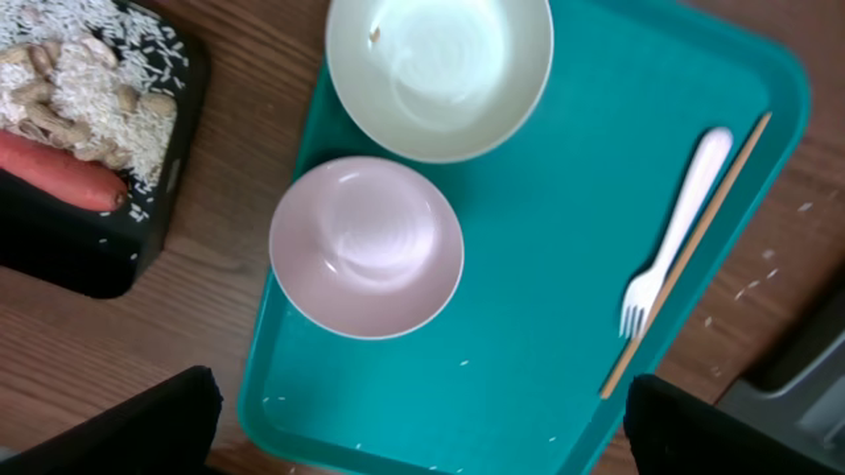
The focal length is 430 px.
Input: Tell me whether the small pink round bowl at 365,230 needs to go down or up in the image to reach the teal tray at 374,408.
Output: down
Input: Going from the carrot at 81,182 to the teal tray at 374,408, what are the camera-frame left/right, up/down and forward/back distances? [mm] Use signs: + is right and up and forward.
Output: [176, -178, 90]
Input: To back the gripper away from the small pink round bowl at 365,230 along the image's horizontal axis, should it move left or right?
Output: right
